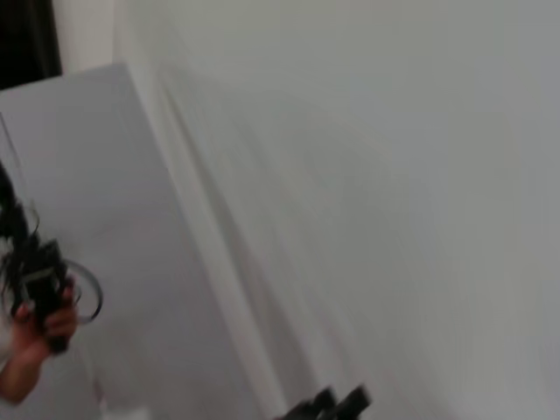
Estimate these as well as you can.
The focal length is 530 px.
Which one is more in the foreground, the spot at pixel (371, 16) or the spot at pixel (350, 291)? Answer in a sentence. -> Depth-wise, of the spot at pixel (371, 16) and the spot at pixel (350, 291), the nearer is the spot at pixel (371, 16).
Which one is more in the foreground, the spot at pixel (103, 248) or the spot at pixel (260, 50)? Answer in a sentence. -> Depth-wise, of the spot at pixel (103, 248) and the spot at pixel (260, 50), the nearer is the spot at pixel (260, 50).
Which one is more in the foreground, the spot at pixel (423, 361) or the spot at pixel (77, 219)? Answer in a sentence. -> Depth-wise, of the spot at pixel (423, 361) and the spot at pixel (77, 219), the nearer is the spot at pixel (423, 361).
How much distance lies between the spot at pixel (371, 16) and the spot at pixel (103, 248), point to point? Answer in a sentence. -> Going straight from the spot at pixel (371, 16) to the spot at pixel (103, 248) covers 107.7 cm.
How far from the camera would you say the spot at pixel (313, 349) is? Answer in a sentence. -> The camera sees the spot at pixel (313, 349) at a depth of 104.6 cm.
Estimate the real-world distance between the spot at pixel (77, 219) and the spot at pixel (313, 349). Answer in a sentence. -> A string stretched from the spot at pixel (77, 219) to the spot at pixel (313, 349) would measure 77.1 cm.
